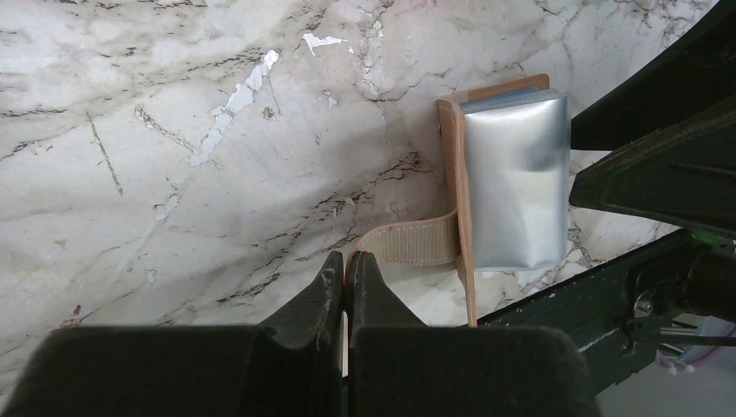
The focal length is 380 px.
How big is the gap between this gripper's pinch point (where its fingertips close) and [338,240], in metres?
0.05

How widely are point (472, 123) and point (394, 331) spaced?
0.17m

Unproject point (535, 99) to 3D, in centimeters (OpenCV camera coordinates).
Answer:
(8.2, -5.7, 18.9)

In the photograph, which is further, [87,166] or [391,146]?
[391,146]

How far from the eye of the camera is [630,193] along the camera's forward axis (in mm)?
149

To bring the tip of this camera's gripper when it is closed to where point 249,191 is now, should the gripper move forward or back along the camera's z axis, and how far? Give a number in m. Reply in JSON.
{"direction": "forward", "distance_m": 0.020}

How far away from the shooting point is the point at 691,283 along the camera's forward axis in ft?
1.16

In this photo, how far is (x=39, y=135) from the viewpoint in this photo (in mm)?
132

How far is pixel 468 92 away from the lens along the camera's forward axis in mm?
213

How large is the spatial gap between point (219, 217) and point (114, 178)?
0.137ft

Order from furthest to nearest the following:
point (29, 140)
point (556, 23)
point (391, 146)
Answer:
point (556, 23) → point (391, 146) → point (29, 140)

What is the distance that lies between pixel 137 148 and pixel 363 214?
105 mm

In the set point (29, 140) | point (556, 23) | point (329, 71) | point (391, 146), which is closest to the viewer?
point (29, 140)

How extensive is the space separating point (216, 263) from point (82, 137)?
70 mm

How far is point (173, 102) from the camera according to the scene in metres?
0.15

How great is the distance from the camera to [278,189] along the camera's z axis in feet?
0.57

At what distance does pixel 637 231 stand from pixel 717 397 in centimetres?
33.8

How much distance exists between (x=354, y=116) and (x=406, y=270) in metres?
0.09

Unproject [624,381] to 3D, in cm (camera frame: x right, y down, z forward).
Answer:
(24.4, 16.3, 35.9)

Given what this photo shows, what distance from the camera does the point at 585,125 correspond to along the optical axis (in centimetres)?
19.5

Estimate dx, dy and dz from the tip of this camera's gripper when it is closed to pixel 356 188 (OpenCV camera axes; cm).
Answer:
(-0.1, -3.1, 4.4)

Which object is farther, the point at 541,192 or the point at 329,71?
the point at 541,192

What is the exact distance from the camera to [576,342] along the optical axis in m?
0.31

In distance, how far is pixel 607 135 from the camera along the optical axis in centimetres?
19.5

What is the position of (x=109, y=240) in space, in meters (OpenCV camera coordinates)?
(-0.104, 0.011, 0.147)

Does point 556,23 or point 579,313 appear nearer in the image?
point 556,23

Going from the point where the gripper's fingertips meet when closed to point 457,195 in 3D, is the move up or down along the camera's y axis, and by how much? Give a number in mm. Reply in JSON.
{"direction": "up", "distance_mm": 28}
